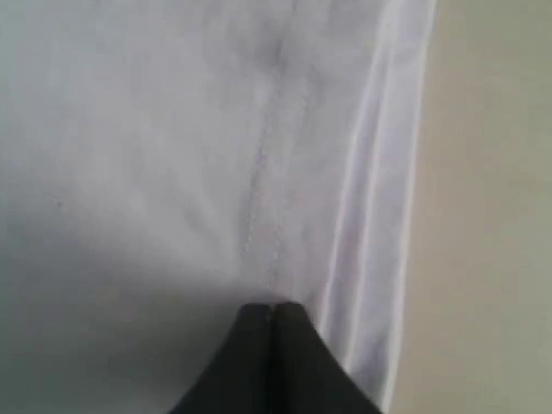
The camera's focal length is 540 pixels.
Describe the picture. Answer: A blurry close-up shows pale greyish-white fabric with folds along its right side, a plain beige surface beside it, and a dark pointed gripper part at the bottom.
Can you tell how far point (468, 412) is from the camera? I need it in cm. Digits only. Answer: 12.5
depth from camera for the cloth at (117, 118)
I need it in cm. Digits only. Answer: 12.1
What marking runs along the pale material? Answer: a faint stitched line
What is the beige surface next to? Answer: The beige surface is next to the folded edge of the pale fabric.
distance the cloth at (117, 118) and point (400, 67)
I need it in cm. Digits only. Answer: 6.4
